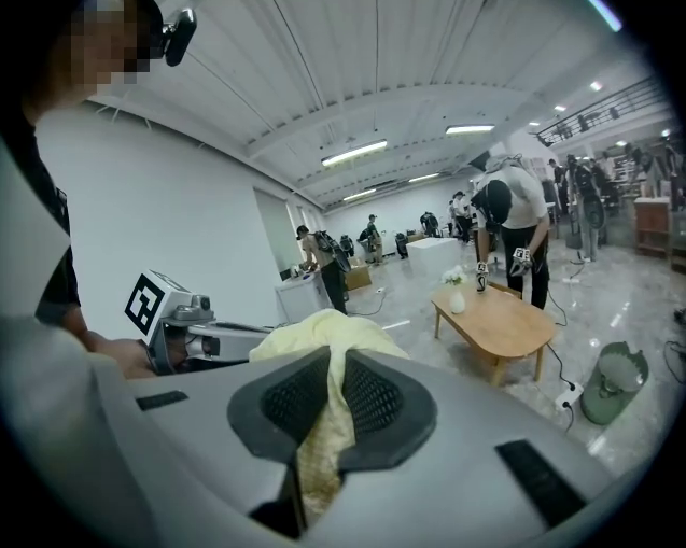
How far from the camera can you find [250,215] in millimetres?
2016

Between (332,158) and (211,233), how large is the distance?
2.178 metres

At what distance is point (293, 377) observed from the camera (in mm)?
70

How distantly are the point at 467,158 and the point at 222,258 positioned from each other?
686.4 cm

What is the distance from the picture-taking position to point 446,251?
9.402 feet

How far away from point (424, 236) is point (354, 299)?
3262 mm

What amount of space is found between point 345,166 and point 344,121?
1.445m

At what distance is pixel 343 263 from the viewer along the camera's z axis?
2.406 m

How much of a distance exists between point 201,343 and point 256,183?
2987 mm

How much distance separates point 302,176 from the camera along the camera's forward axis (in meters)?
3.370

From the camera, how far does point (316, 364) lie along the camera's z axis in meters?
0.089

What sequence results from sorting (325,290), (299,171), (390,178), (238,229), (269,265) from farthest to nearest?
(390,178), (299,171), (325,290), (269,265), (238,229)

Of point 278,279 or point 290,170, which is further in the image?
point 290,170

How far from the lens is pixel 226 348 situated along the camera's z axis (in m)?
0.139

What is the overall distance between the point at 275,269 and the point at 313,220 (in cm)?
284.5

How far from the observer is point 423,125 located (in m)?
2.281

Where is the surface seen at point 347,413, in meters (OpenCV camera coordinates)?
(0.003, 0.095, 0.092)

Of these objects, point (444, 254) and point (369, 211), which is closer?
point (444, 254)

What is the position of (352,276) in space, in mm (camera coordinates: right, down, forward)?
(220, 49, 3711)

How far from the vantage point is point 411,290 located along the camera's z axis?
266.7 cm

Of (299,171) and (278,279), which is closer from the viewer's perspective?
(278,279)

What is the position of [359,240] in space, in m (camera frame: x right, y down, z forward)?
(0.504, -1.040, 5.003)

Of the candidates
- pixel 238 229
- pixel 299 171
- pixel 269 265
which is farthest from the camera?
pixel 299 171
